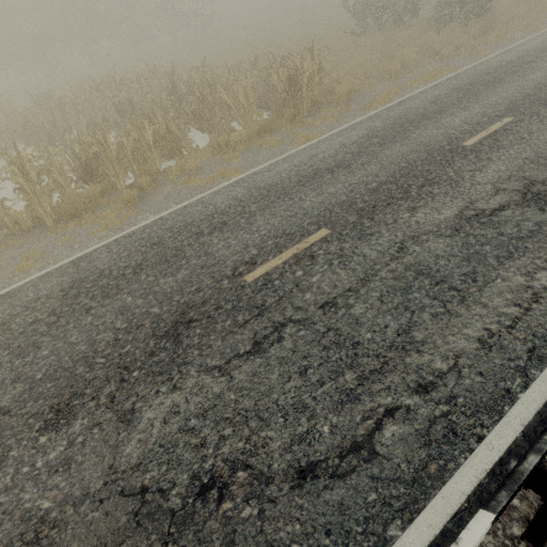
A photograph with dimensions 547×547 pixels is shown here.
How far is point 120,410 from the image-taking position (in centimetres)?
415

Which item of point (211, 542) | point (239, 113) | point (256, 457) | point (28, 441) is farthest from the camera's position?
point (239, 113)

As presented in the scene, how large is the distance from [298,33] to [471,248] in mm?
27716

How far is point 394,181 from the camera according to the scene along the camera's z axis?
7.89 m

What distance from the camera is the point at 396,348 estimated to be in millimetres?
4511

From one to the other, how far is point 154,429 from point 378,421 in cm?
228

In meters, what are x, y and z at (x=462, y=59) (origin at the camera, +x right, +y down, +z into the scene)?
(6.89, -7.77, 16.17)

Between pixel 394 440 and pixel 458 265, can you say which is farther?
pixel 458 265

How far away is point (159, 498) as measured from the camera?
332 cm

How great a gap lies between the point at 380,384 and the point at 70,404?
3.50 m

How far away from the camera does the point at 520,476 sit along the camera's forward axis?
2537 mm

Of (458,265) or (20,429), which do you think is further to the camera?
(458,265)

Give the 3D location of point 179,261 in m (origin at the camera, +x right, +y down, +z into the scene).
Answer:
(-1.62, -0.18, 6.64)

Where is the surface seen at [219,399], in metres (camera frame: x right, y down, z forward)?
(-0.59, 1.39, 4.14)

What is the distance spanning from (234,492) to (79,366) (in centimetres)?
274

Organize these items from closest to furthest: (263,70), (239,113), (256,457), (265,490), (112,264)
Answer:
1. (265,490)
2. (256,457)
3. (112,264)
4. (239,113)
5. (263,70)

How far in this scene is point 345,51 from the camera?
65.9ft

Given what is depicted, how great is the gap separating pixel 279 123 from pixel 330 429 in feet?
37.0

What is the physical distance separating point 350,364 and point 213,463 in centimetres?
182

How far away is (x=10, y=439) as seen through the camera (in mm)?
3985

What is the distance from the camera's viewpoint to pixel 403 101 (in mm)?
12448

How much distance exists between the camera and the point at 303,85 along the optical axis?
42.4 ft

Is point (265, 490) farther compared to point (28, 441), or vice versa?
point (28, 441)
